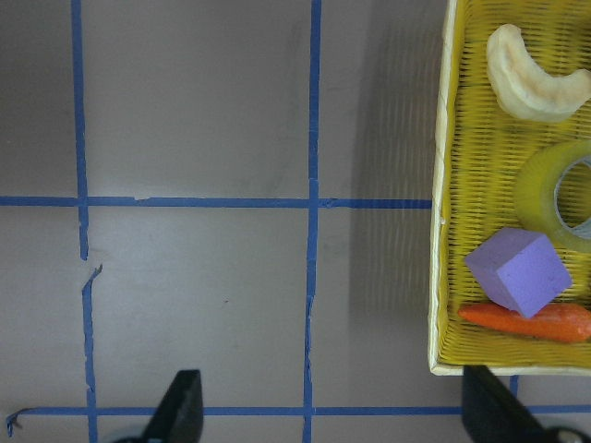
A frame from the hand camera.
Which side would I find the tape at (540,177) on relative to my fingers, left or right? right
how far is the tape at (540,177) off the gripper line vertically in the hand cam
In cm, please. Roughly is fine. 7 up
